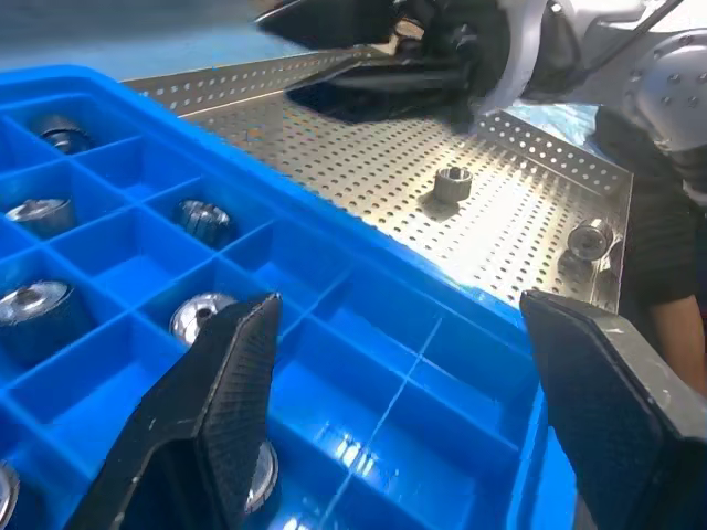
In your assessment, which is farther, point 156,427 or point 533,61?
point 533,61

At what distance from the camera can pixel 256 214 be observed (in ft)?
0.861

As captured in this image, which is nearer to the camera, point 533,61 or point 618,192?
point 533,61

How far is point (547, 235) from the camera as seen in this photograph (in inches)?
17.36

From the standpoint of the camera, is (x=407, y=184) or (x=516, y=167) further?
(x=516, y=167)

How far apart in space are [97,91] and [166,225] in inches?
5.15

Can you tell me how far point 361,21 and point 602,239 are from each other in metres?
0.326

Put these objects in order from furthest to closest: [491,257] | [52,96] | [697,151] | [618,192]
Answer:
[618,192] → [491,257] → [52,96] → [697,151]

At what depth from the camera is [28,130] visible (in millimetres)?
263

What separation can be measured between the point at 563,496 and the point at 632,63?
20.7cm

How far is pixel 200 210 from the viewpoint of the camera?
0.864 ft

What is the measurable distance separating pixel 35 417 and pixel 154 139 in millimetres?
188

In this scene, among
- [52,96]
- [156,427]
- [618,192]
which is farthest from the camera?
[618,192]

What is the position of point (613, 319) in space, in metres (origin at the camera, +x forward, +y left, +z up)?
(0.076, -0.047, -0.009)

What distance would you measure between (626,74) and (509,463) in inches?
7.94

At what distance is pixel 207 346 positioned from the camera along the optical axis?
73 millimetres

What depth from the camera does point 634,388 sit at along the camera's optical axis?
0.209 ft

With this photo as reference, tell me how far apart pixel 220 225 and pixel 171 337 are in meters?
0.094

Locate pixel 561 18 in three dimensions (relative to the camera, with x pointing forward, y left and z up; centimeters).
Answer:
(20.0, -10.0, 11.8)

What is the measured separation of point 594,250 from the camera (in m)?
0.416

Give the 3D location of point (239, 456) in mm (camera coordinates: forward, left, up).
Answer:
(72, 18, -31)

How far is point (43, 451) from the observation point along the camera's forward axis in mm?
148

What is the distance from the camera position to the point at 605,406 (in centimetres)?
6.9
